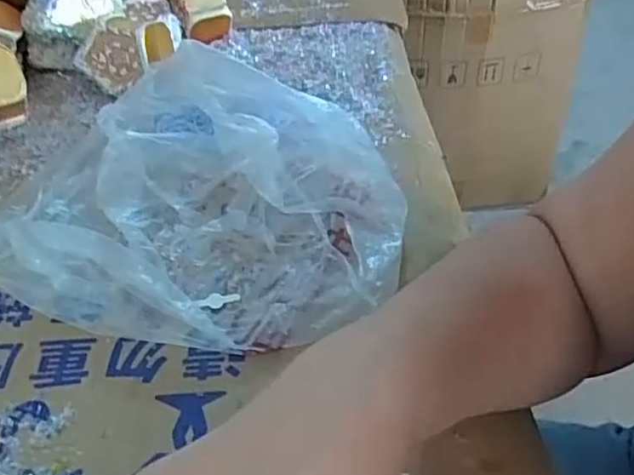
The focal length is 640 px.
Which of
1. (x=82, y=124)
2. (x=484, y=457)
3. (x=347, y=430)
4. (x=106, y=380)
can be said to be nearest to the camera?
(x=347, y=430)

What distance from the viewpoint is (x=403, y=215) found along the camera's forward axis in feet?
1.451

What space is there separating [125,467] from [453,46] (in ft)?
3.850

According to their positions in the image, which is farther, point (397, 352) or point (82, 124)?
point (82, 124)

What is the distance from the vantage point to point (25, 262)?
407 mm

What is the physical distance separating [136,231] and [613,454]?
0.367 meters

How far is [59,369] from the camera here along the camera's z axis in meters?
0.363

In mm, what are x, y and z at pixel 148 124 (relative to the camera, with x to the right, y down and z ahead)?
(-141, -94, 535)

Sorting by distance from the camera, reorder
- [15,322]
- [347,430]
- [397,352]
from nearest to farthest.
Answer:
1. [347,430]
2. [397,352]
3. [15,322]

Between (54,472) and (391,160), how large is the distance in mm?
332

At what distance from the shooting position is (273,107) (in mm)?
499

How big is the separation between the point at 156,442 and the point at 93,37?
0.378 meters

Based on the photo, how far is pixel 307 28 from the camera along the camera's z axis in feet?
2.239

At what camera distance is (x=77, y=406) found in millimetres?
340

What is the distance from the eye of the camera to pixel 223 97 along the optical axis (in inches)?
20.84

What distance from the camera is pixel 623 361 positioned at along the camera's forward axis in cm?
35.0

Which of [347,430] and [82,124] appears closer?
[347,430]

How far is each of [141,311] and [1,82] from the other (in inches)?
10.47

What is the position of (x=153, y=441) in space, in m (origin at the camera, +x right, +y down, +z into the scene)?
(-0.086, 0.107, 0.327)

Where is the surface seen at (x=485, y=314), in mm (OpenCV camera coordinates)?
(71, 33, 273)

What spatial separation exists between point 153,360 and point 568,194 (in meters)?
0.247

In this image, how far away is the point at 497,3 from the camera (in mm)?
1254

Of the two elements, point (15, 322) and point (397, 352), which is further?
point (15, 322)
